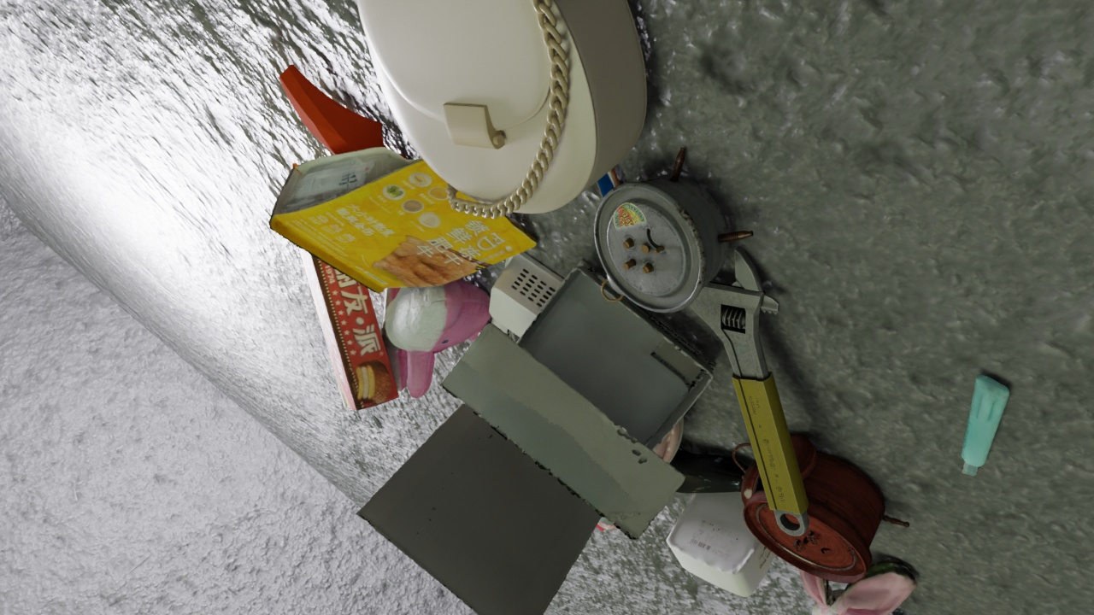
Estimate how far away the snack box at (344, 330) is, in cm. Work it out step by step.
Endpoints: (313, 256), (359, 409)
True size ≈ 20.8 cm
Size in the image = √((359 - 313)² + (409 - 256)²) = 160 px
Focal length ≈ 780 px
Depth = focal length · true size / size in the image = 780 · 20.8 / 160 = 101.4 cm
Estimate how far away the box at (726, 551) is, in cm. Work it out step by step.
Endpoints: (680, 513), (771, 565)
True size ≈ 11.7 cm
Size in the image = √((771 - 680)² + (565 - 513)²) = 105 px
Depth = focal length · true size / size in the image = 780 · 11.7 / 105 = 86.9 cm
